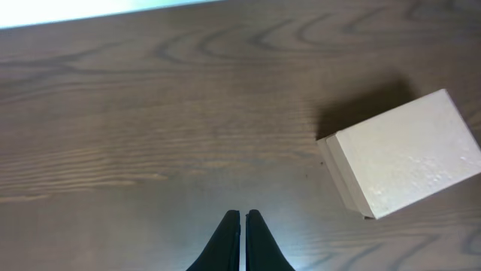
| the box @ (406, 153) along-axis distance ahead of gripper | 0.250 metres |
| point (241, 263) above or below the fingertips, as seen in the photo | Below |
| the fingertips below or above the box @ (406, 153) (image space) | Below |
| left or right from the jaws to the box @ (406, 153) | Right |
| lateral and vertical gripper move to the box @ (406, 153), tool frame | 0.252 metres right / 0.116 metres down |
